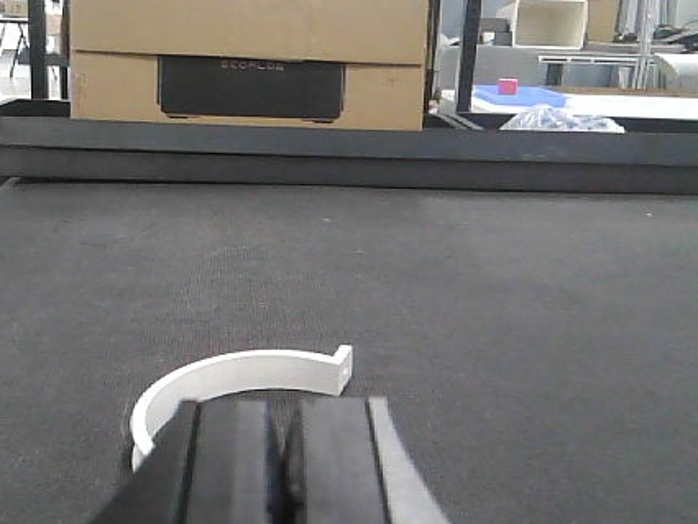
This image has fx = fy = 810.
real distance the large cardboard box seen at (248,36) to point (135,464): 28.9in.
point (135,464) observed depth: 16.4in.
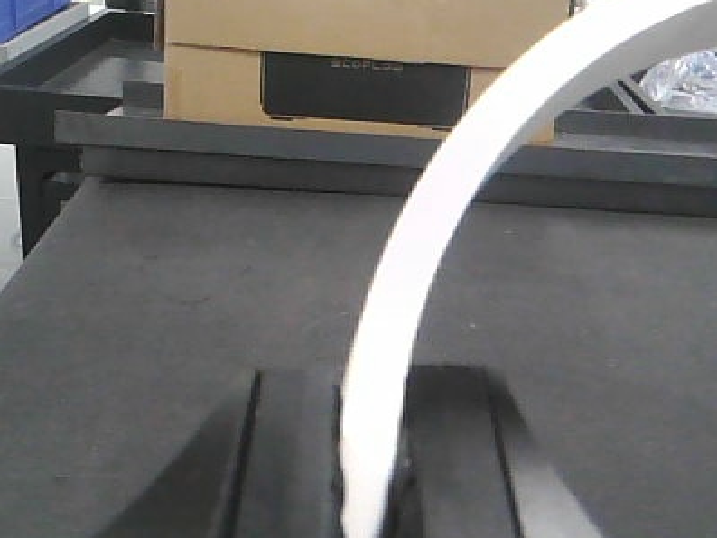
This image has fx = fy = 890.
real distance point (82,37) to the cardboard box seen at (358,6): 38.7in.
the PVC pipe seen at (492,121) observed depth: 4.6in.
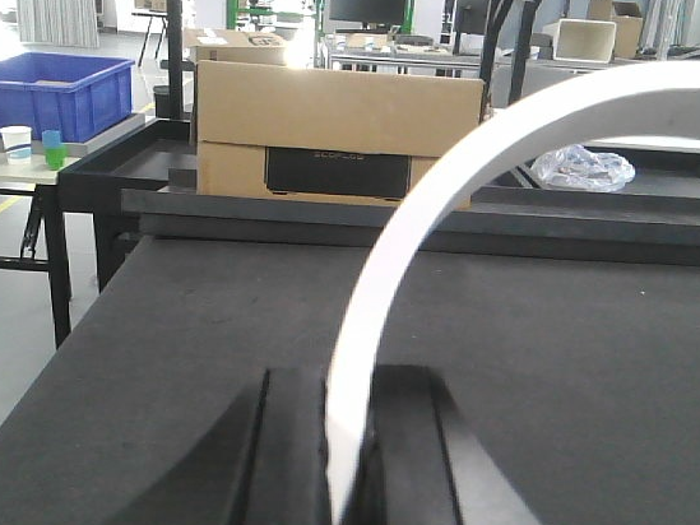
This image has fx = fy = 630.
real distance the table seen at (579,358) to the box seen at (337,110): 20.5in.
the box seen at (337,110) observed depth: 39.9in.
